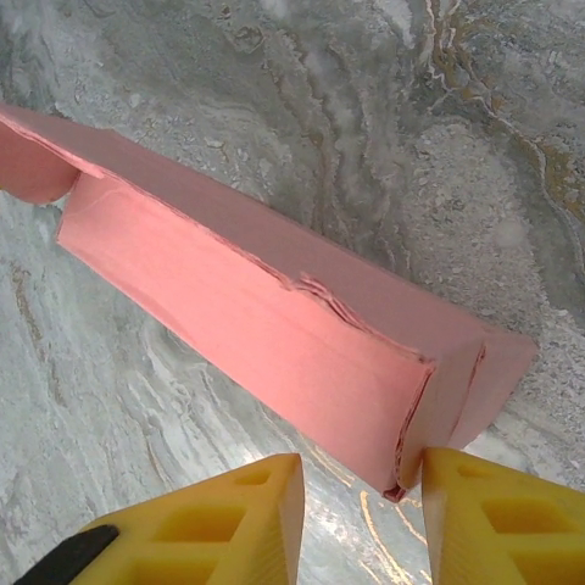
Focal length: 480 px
Question: Distance, please: fingertips to the pink card. (Unit: millimeters)
Answer: 21

